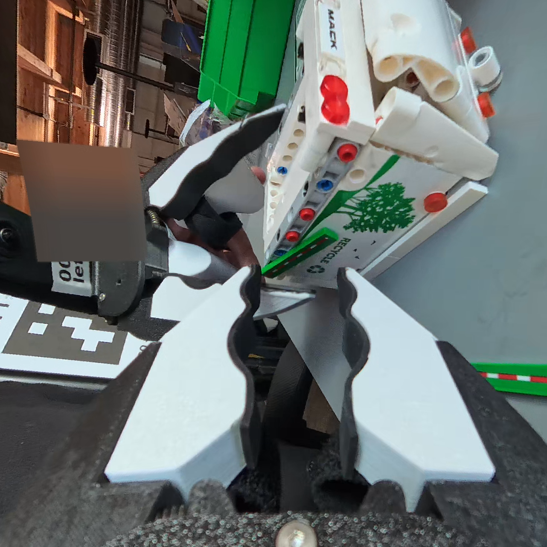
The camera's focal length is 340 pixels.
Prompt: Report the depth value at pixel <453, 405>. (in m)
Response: It's roughly 0.07 m from the lens.

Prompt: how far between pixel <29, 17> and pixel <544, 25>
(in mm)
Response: Just about 7022 mm.

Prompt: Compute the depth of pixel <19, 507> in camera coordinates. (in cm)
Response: Roughly 6 cm from the viewpoint.

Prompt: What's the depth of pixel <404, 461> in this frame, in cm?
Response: Looks like 6 cm.

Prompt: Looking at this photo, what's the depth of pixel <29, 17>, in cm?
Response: Roughly 536 cm.

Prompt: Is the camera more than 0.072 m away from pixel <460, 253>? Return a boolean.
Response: True

